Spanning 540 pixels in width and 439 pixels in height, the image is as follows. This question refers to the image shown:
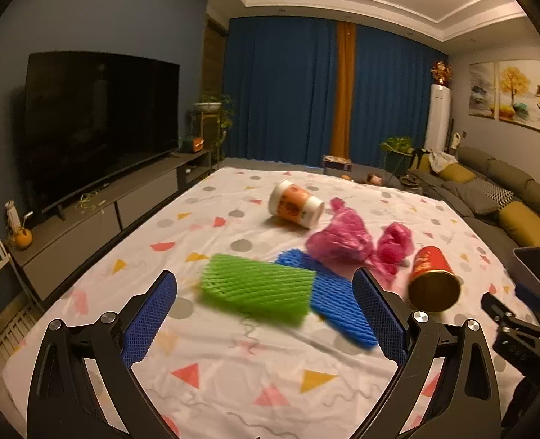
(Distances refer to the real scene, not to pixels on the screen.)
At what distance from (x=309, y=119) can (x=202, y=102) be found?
5.347ft

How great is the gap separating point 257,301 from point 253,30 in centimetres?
379.5

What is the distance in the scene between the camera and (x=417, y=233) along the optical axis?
399 mm

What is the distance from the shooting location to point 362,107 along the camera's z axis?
9.087 feet

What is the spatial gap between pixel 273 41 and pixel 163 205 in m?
2.926

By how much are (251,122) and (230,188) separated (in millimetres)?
3003

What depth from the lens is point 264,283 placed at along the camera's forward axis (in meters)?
0.224

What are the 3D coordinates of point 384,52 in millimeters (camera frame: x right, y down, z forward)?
(1778, -2532, 2276)

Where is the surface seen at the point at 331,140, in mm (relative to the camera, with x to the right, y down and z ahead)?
(929, -1180, 3089)

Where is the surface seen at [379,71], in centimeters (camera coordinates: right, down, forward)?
(167.9, -221.7, 244.8)

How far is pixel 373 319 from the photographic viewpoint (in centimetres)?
8.3

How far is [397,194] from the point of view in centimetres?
59.3

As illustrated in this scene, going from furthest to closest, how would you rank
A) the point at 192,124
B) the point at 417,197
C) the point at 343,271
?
the point at 192,124 > the point at 417,197 > the point at 343,271

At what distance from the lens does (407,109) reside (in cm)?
260.6

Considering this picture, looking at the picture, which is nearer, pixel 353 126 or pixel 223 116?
pixel 223 116

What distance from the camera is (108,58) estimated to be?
2.610 feet

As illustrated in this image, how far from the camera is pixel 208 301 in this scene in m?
0.231

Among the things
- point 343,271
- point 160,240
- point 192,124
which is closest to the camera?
point 343,271

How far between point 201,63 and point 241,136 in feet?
4.509

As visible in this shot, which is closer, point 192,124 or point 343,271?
point 343,271

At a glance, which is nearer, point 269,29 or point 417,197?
point 417,197

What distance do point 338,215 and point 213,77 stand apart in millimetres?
3237

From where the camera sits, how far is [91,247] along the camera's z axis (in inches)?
34.25
